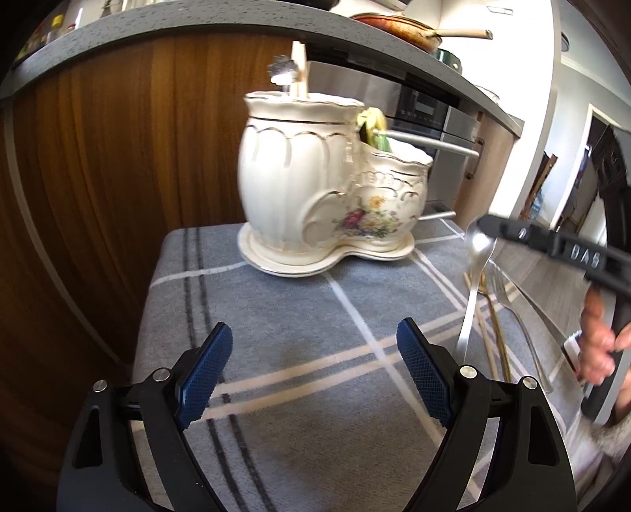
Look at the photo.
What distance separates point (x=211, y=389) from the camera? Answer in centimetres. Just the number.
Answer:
8
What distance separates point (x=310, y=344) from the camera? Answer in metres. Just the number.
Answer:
0.17
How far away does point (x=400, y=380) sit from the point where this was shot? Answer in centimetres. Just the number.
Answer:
15
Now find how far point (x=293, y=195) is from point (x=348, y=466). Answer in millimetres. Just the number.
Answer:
175
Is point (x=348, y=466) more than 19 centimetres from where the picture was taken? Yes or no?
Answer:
no
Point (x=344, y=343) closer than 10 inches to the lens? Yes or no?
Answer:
yes
